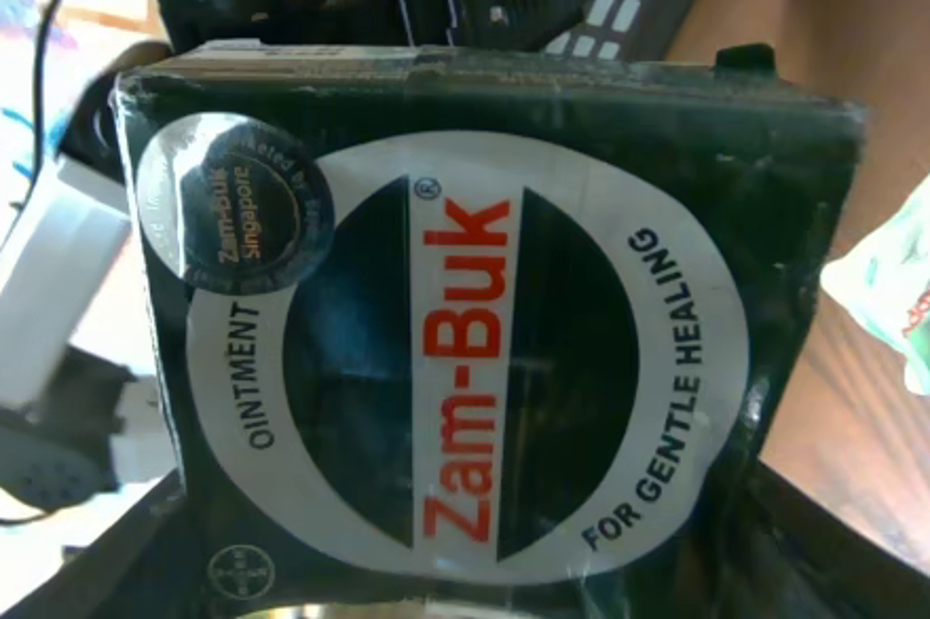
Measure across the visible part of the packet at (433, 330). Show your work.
True size ≈ 6.3 cm
Endpoints: (155, 330), (806, 330)
Apparent size = 806 - 155 = 651 px
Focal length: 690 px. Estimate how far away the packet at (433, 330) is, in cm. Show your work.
Distance from the camera = focal length * true size / apparent size = 690 * 6.3 / 651 = 6.7 cm
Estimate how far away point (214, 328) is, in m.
0.066
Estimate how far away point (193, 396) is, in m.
0.070
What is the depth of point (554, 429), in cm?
7.0
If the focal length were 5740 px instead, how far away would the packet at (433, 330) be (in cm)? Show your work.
Distance from the camera = focal length * true size / apparent size = 5740 * 6.3 / 651 = 55.5 cm
